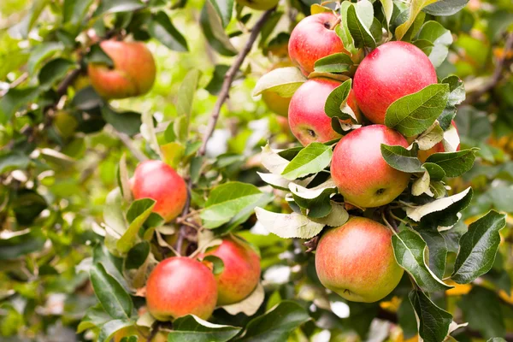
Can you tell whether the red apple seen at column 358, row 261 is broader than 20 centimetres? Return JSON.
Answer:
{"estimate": false}
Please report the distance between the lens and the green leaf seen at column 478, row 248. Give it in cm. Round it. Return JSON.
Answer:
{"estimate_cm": 69}
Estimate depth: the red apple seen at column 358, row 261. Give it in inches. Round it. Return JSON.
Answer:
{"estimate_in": 26}
